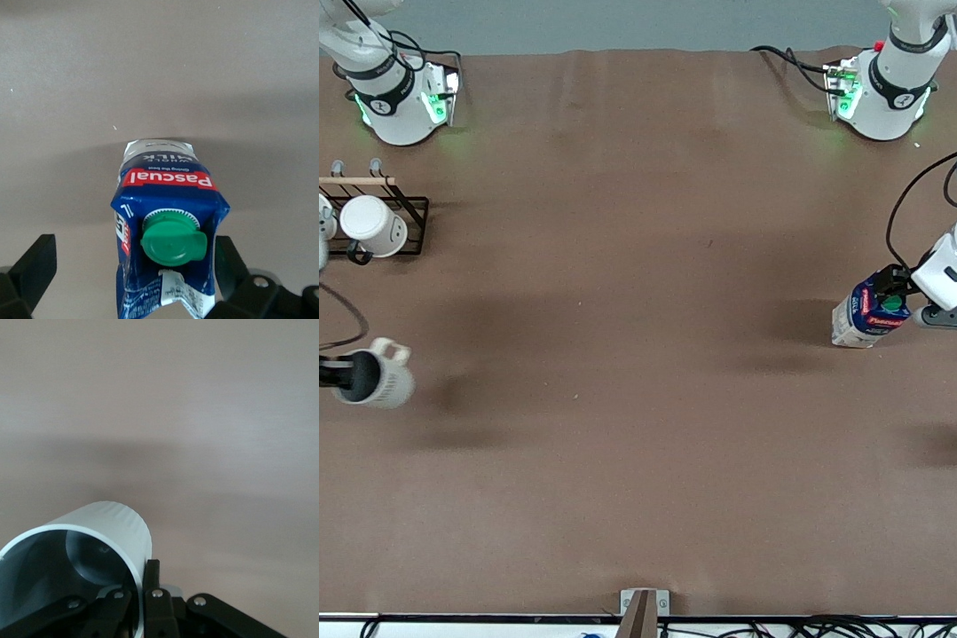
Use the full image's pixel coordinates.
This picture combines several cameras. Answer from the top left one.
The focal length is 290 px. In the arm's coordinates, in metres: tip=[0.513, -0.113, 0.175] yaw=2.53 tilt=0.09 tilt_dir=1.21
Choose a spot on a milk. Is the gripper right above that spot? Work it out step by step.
Milk: at (165, 239)
Going straight down, the gripper lands at: (135, 253)
Error right in the image ≈ 0.017 m
Error up in the image ≈ 0.014 m
Image right, in the arm's axes = (cos(yaw), sin(yaw)) = (cos(2.53), sin(2.53)) = (-0.819, 0.574)
Image up, in the arm's axes = (-sin(yaw), cos(yaw)) = (-0.574, -0.819)
Move = error right × image right + error up × image up = 0.017 × (-0.819, 0.574) + 0.014 × (-0.574, -0.819) = (-0.022, -0.002) m
Target = tip + move = (0.513, -0.113) + (-0.022, -0.002) = (0.491, -0.115) m
Distance to move = √((-0.022)² + (-0.002)²) = 0.022 m
Lined up (within 0.02 m)? 0.022 ≥ 0.02, so no
